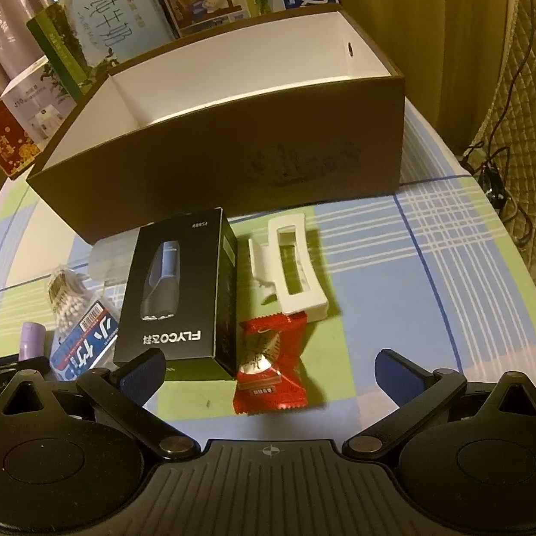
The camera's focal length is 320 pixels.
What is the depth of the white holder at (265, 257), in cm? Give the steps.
Real size: about 4.1 cm
Edges: (255, 280), (311, 264)
Apparent size = sqrt((311 - 255)^2 + (280 - 264)^2) = 58 px
Depth = focal length * real size / apparent size = 320 * 4.1 / 58 = 22.6 cm
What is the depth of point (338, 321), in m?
0.228
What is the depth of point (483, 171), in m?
0.549
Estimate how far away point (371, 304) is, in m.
0.228
